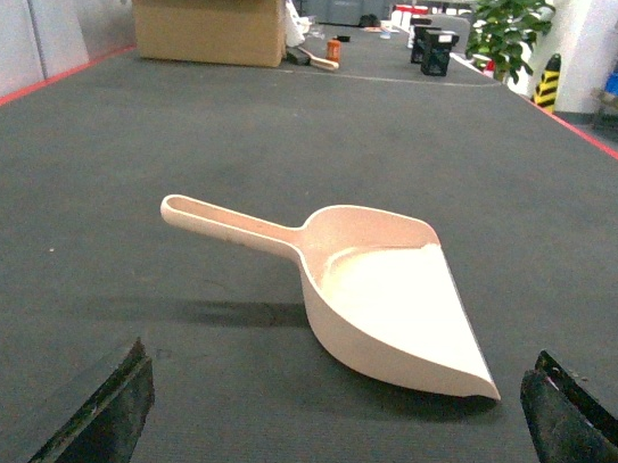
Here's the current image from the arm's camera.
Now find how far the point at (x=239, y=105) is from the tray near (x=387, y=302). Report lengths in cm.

79.2 cm

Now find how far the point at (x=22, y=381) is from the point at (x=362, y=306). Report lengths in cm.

28.3 cm

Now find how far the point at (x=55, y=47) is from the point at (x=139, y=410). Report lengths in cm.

137.2 cm

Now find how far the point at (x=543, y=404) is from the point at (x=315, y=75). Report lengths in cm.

147.2 cm

